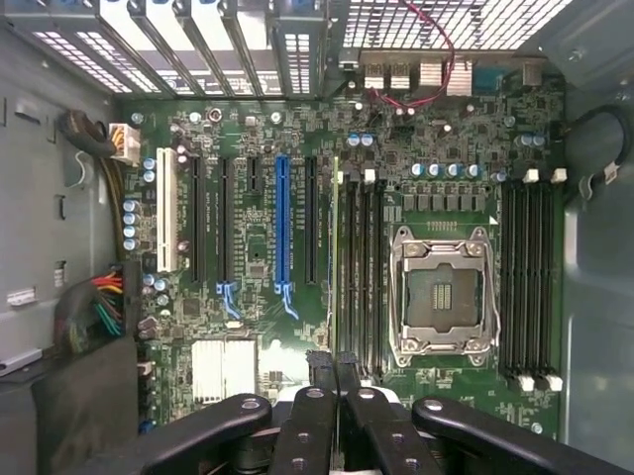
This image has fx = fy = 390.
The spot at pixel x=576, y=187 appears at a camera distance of 27.6 centimeters.
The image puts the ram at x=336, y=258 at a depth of 27.6 centimeters.
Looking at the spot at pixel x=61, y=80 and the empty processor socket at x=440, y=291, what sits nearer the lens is the spot at pixel x=61, y=80.
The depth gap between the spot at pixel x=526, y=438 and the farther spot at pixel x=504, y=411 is 20.4 centimeters.
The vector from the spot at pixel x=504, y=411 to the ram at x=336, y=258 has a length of 17.2 centimeters.
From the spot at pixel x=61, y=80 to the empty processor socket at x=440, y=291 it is 27.6 centimeters.
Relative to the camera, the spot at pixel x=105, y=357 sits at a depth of 22.4 centimeters.
